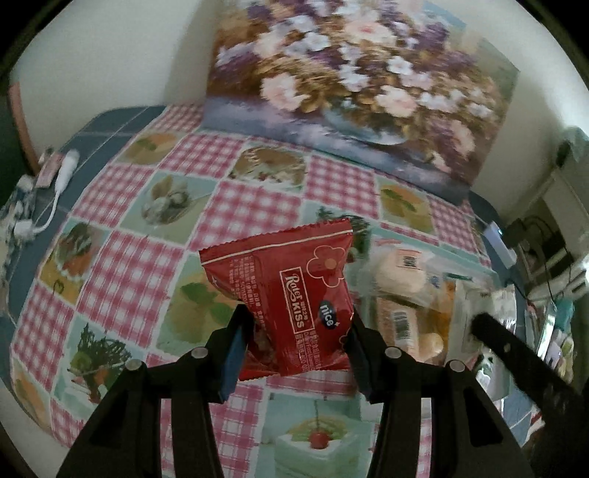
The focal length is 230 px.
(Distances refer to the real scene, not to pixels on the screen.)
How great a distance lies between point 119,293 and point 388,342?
0.30 metres

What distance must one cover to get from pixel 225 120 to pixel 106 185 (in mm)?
253

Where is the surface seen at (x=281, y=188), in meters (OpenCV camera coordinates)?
(-0.018, -0.094, 0.323)

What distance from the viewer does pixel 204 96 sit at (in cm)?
41.7

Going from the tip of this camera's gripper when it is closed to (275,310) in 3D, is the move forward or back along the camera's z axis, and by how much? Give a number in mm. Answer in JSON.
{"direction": "back", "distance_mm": 40}

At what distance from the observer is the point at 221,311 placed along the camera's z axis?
21.9cm

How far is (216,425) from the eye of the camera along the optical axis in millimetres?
157

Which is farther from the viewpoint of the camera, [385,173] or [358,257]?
[385,173]

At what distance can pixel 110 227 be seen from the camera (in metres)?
0.24

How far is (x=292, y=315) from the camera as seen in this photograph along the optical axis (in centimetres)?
9.1

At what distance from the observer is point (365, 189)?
1.186 ft

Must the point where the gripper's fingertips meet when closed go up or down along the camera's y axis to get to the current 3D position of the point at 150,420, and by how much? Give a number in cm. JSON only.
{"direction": "down", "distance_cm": 2.0}

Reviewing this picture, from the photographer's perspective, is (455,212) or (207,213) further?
(455,212)

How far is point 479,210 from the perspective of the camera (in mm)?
443

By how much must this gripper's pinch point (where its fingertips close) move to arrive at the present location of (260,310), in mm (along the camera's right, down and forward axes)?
(-14, -11, -40)

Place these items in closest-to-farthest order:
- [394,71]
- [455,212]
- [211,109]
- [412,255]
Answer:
[412,255]
[394,71]
[211,109]
[455,212]

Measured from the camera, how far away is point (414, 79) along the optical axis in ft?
0.88

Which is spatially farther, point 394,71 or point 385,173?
point 385,173

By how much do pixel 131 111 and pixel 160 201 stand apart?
1.388 ft

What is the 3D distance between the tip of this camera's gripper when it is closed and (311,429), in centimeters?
14.5

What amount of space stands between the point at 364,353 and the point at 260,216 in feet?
0.79

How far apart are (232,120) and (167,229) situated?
257mm

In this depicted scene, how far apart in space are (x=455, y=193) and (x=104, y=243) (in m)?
0.65

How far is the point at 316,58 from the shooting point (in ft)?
0.91

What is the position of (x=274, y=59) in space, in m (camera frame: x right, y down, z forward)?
(-0.033, -0.335, 0.284)

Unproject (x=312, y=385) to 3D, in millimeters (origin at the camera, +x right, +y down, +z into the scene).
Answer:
(19, 132, 196)

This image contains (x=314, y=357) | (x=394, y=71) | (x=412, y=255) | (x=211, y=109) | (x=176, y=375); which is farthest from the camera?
(x=211, y=109)
